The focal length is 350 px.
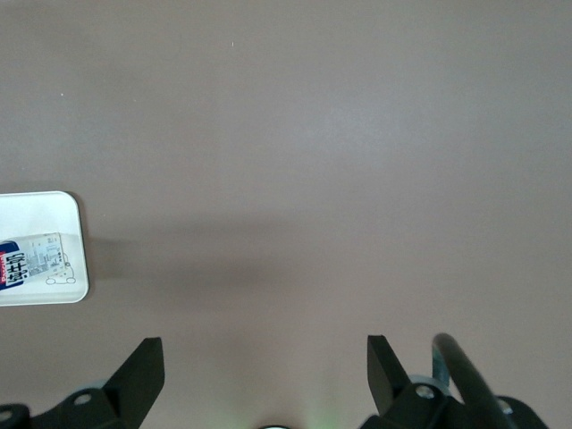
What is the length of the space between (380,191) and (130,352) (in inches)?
23.34

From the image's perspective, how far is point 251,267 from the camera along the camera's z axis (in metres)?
0.67

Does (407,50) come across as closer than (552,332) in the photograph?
Yes

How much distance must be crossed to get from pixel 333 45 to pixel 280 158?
0.22 meters

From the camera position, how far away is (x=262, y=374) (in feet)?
2.30

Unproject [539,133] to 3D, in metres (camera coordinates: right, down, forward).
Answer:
(0.457, -0.150, 0.623)

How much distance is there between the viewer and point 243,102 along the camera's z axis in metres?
0.63

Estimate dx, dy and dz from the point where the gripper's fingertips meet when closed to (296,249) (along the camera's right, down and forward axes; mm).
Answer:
(26, 5, 499)

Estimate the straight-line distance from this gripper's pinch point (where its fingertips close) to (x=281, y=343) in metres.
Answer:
0.56

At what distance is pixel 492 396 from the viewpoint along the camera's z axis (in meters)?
0.10

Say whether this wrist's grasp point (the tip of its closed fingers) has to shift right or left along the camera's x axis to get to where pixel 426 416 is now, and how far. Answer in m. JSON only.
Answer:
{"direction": "right", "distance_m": 0.049}

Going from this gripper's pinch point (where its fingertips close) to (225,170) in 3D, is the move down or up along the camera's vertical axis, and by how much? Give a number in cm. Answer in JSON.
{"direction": "up", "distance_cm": 14.5}

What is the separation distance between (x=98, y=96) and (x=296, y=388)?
683 millimetres

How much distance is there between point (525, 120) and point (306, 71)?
1.337ft

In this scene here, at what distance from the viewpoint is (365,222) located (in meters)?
0.65

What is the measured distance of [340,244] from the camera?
659 mm

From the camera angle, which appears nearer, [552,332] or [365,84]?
[365,84]

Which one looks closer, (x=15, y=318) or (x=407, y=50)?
(x=407, y=50)

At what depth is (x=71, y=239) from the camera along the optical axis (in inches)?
26.07

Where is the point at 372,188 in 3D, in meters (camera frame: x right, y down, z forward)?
(0.156, -0.052, 0.643)

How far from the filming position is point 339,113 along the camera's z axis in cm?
62.6

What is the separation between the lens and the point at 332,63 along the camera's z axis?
2.014 feet

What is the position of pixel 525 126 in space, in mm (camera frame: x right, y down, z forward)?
(430, -162, 622)

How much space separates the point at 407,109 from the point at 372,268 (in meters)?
0.30

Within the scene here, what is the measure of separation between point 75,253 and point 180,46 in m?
0.44
